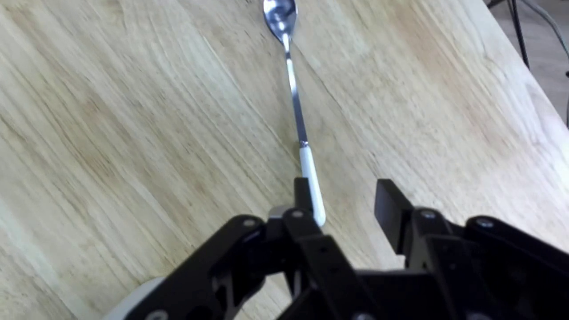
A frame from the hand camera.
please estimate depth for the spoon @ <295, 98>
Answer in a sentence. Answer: The scene depth at the spoon @ <295, 98> is 9.6 inches.
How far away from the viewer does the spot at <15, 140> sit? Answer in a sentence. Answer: In this image, the depth of the spot at <15, 140> is roughly 9.3 inches.
